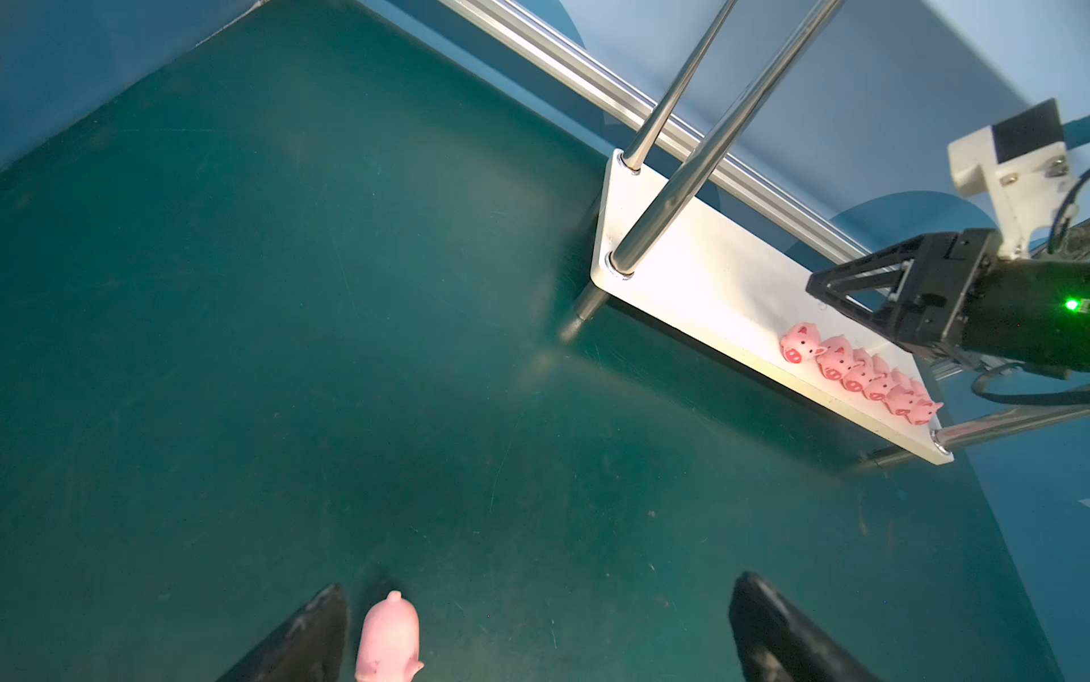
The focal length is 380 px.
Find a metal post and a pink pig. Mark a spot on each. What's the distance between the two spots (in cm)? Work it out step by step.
Metal post: pixel (701, 162), depth ≈ 25.0 cm
Pink pig: pixel (388, 661), depth ≈ 19.3 cm
Offset across the image ≈ 32.2 cm
Depth offset = 25.0 - 19.3 = 5.7 cm
Straight-line distance = √(offset across the image² + depth offset²) = √(32.2² + 5.7²) = 32.7 cm
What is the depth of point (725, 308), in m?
0.38
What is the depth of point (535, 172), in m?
0.45
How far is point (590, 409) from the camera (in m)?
0.34
